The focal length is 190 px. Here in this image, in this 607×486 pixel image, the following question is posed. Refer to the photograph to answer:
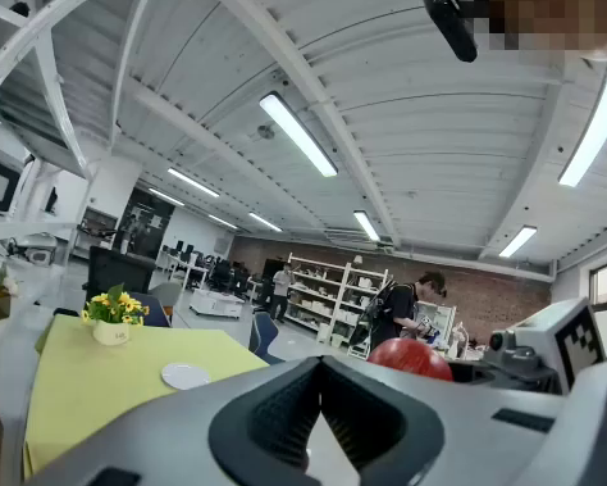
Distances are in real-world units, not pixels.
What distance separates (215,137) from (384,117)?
8.096 ft

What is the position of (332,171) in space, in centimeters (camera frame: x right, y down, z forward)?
(34.5, -88.1, 230.0)

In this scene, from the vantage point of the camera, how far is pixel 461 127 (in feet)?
4.669

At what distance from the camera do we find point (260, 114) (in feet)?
7.251

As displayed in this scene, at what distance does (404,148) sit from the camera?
6.626 feet

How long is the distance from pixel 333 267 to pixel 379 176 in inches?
116.62

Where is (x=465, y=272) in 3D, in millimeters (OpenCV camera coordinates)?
(3731, 616, 3615)

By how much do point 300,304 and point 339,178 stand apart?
11.732ft

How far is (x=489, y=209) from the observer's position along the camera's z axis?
7.360 feet

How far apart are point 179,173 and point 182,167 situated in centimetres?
87.4

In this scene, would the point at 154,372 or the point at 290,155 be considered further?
the point at 290,155

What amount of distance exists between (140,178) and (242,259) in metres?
3.775

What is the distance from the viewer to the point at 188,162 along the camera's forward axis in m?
3.894

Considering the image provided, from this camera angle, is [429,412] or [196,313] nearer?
[429,412]

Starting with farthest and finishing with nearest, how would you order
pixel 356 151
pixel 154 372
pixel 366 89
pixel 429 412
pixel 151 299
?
pixel 356 151 → pixel 366 89 → pixel 151 299 → pixel 154 372 → pixel 429 412

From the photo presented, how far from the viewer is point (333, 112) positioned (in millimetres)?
1757

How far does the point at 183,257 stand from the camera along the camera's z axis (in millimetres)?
4641

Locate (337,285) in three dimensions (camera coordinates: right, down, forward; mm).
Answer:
(896, 1115, 4976)

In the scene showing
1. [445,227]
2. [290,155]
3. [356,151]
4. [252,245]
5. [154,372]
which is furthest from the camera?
[252,245]

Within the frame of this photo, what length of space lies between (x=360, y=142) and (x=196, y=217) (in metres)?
4.603

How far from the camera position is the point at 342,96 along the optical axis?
5.481 ft

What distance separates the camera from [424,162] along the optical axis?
2.078 m

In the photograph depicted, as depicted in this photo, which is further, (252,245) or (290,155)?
(252,245)
